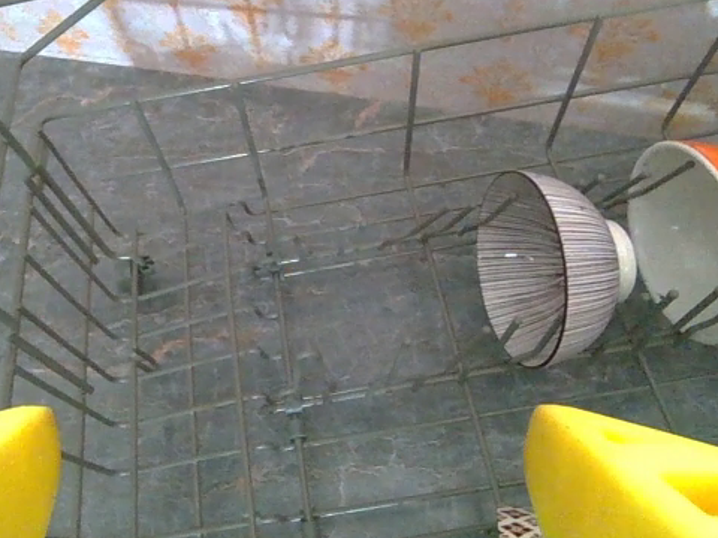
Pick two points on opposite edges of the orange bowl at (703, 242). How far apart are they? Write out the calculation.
Actual size ≈ 11.5 cm
Edges: (694, 141), (694, 339)
Apparent size = 339 − 141 = 198 px
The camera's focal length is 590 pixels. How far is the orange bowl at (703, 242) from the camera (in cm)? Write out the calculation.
Depth = focal length × actual size / apparent size = 590 × 11.5 / 198 = 34.3 cm
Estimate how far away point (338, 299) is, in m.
0.441
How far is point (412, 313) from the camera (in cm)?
42.9
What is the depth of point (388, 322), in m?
0.427
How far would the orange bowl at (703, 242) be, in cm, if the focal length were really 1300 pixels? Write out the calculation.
Depth = focal length × actual size / apparent size = 1300 × 11.5 / 198 = 75.5 cm
